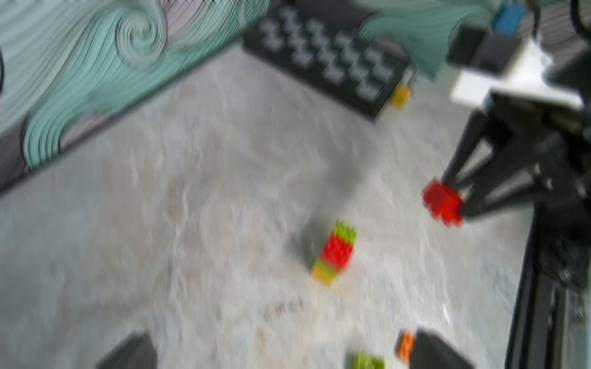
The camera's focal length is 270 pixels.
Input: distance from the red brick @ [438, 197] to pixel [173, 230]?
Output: ~35.2 cm
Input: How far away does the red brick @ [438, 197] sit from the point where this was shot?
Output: ~28.6 cm
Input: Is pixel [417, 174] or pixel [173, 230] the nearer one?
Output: pixel [173, 230]
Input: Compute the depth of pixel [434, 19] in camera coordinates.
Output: ~67.5 cm
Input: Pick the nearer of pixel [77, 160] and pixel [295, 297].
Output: pixel [295, 297]
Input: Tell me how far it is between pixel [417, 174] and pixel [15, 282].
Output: ~63.9 cm
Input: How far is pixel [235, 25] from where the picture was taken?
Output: ~69.3 cm
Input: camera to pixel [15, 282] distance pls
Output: ~33.0 cm
